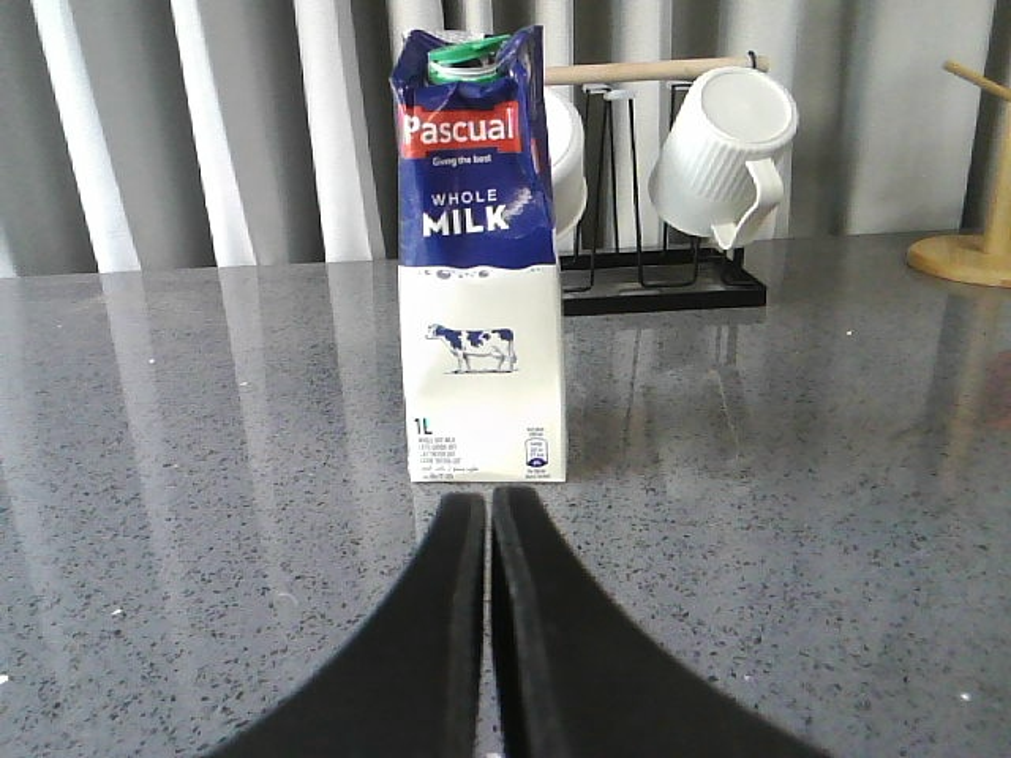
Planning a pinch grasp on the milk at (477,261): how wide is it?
6.5 centimeters.
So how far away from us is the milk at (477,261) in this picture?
31.8 centimeters.
